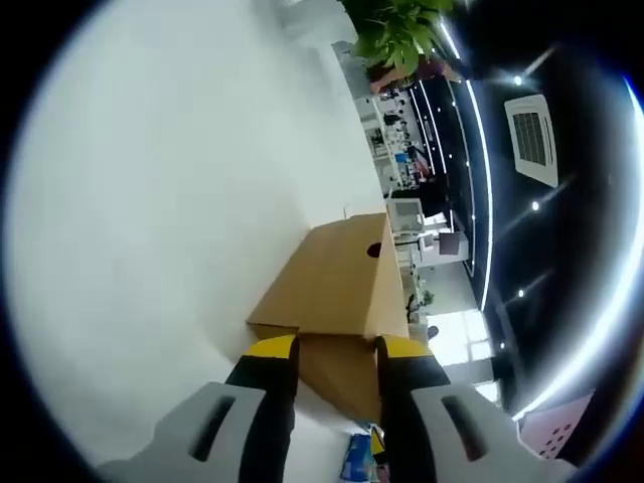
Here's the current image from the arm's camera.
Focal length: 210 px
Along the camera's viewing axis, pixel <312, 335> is 4.4 in out.
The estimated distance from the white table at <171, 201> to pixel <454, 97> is 213.8 in.
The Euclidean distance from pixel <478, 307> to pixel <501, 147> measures 159.3 in.
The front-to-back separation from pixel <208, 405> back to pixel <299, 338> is 2.8 in.
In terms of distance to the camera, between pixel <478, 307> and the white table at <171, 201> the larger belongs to pixel <478, 307>.
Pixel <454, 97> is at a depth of 132.4 in.
